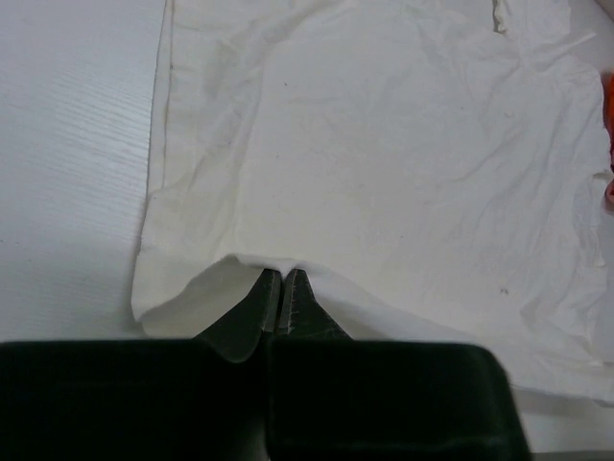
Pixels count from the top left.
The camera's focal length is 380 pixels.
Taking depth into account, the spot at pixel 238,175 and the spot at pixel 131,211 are 0.083 m apart.
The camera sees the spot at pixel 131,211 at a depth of 0.257 m.
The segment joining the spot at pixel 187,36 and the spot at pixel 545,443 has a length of 0.626 m.
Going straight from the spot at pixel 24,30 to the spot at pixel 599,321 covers 0.764 m.
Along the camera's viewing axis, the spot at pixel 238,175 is 0.294 m out.
